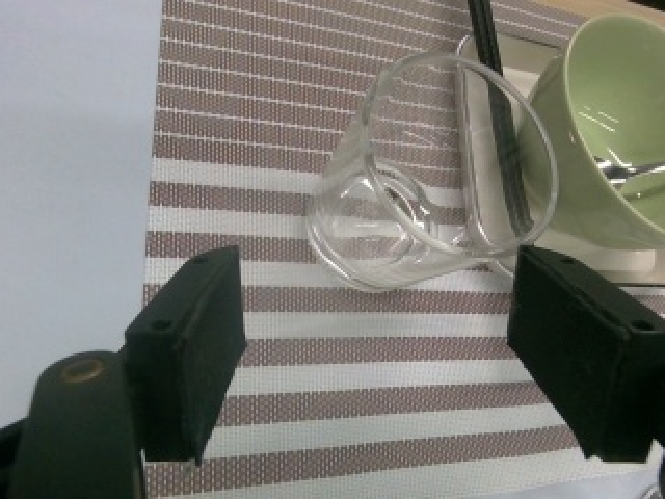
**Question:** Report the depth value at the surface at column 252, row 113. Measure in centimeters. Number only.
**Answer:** 21.9

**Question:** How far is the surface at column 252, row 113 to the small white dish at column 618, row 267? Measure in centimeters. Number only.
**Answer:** 22.7

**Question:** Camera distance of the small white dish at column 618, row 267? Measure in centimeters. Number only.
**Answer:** 26.6

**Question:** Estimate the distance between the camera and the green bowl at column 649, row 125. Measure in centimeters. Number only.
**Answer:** 25.9

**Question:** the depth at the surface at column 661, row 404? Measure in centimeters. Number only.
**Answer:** 7.0

